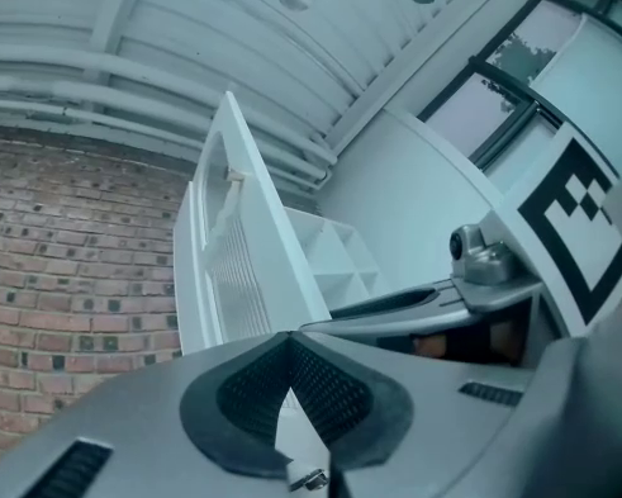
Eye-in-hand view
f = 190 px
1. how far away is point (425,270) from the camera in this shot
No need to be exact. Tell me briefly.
Measured from the camera, point (425,270) is 119 centimetres away.
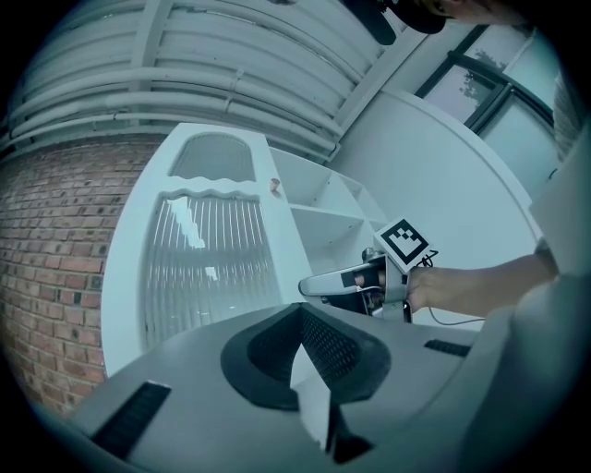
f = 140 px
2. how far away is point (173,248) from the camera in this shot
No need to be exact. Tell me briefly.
Measured from the camera, point (173,248) is 16 centimetres away.
